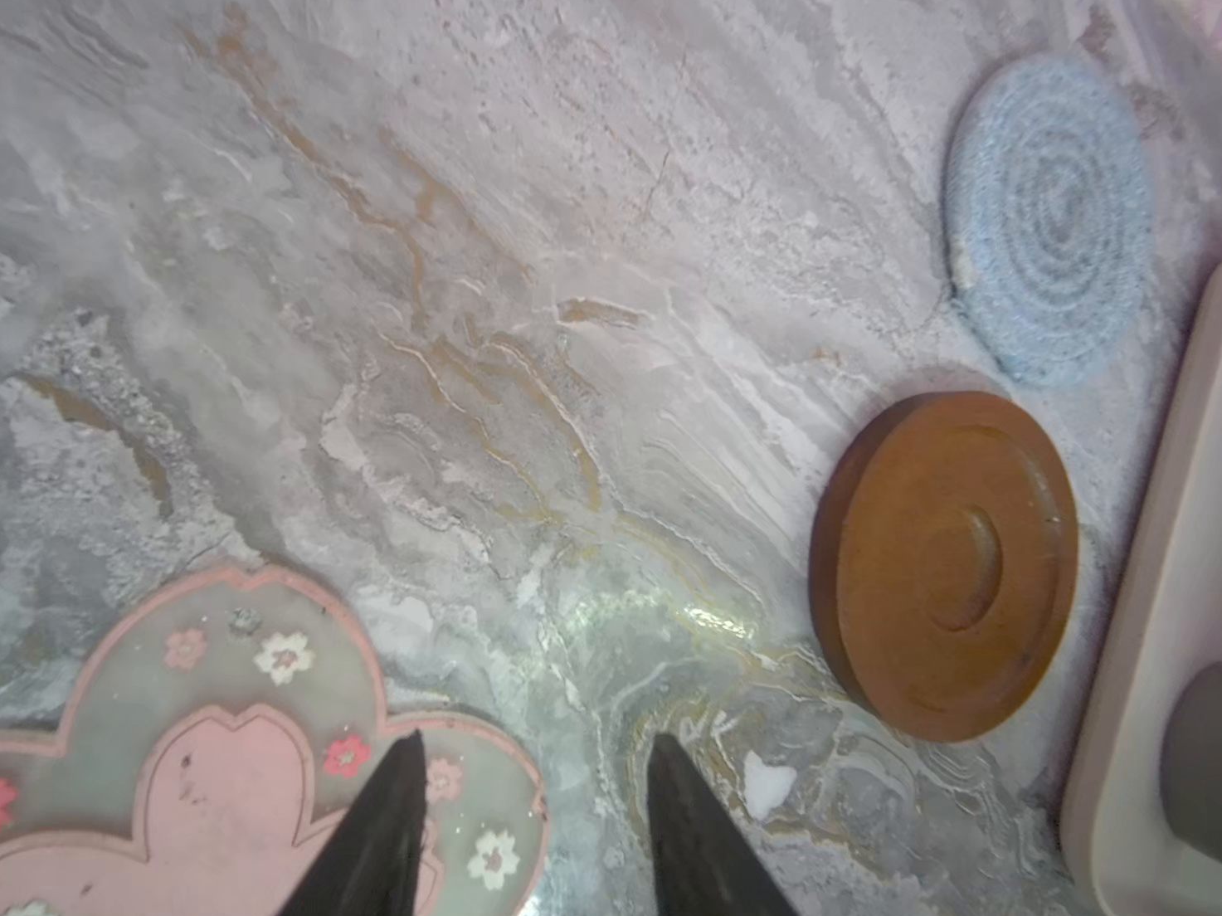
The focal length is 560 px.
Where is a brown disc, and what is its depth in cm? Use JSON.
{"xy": [944, 546], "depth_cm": 18.7}
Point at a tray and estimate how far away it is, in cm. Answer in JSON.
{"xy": [1199, 549], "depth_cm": 23.8}
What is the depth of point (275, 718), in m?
0.131
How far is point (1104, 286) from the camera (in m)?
0.209
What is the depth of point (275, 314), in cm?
13.0
